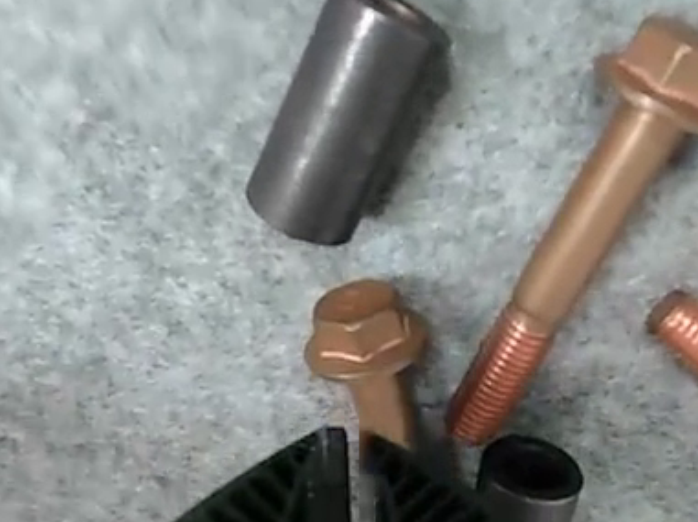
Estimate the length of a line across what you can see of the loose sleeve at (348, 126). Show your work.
Actual span ≈ 3.6 cm
Edge pixels: (300, 239), (402, 0)
Span in the image = sqrt((402 - 300)^2 + (239 - 0)^2) = 260 px
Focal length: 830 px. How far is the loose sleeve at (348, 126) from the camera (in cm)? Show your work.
Depth = focal length * actual span / span in the image = 830 * 3.6 / 260 = 11.5 cm
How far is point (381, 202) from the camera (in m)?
0.132
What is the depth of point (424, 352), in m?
0.146
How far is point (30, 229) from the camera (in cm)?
14.1
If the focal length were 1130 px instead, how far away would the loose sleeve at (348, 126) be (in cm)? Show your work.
Depth = focal length * actual span / span in the image = 1130 * 3.6 / 260 = 15.6 cm
